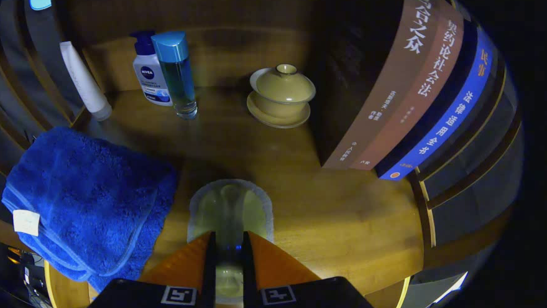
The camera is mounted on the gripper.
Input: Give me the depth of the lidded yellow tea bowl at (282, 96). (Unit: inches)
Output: 8.8 inches, roughly.
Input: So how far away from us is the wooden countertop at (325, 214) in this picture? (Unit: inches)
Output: Approximately 8.3 inches.
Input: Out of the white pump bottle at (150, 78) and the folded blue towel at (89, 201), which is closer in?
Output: The folded blue towel is the nearer one.
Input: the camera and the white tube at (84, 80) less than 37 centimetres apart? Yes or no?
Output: yes
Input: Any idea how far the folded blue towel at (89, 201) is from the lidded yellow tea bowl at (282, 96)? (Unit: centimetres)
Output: About 23.0 centimetres apart.
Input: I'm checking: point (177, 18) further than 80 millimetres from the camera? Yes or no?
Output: yes
